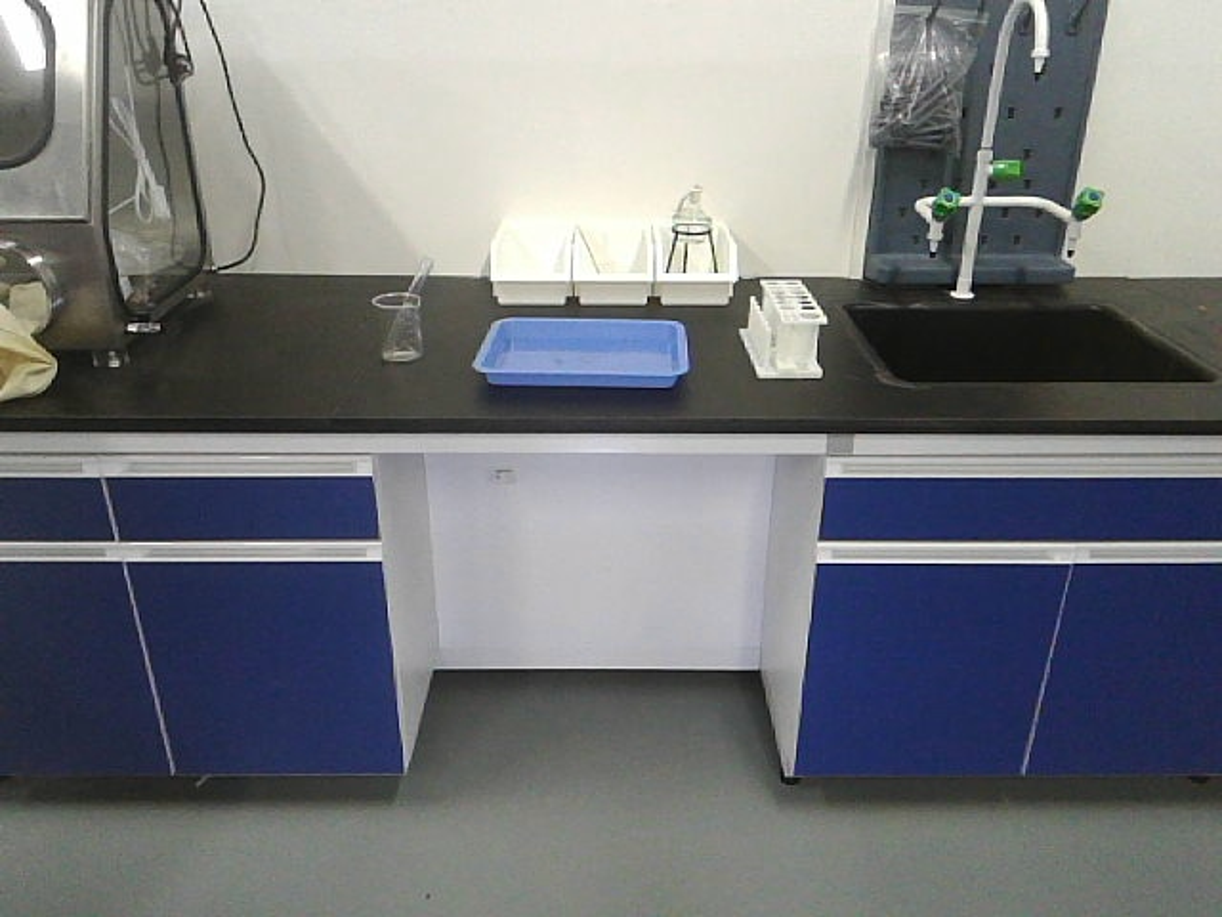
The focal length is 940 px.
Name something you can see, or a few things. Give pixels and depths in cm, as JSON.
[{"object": "stainless steel glove box", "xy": [104, 226], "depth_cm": 138.9}, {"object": "white test tube rack", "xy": [781, 337], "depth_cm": 146.1}, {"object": "cream rubber glove", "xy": [27, 367], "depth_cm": 137.8}, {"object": "clear glass beaker", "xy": [400, 310], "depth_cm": 149.0}, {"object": "grey pegboard drying rack", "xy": [917, 232], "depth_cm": 188.8}, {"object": "glass alcohol lamp", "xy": [692, 224], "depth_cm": 188.8}]
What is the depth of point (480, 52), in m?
1.813
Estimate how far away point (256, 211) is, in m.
1.969
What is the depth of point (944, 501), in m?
1.405
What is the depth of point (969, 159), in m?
1.796
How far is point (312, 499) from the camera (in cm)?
140.8
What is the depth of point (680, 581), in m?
1.863
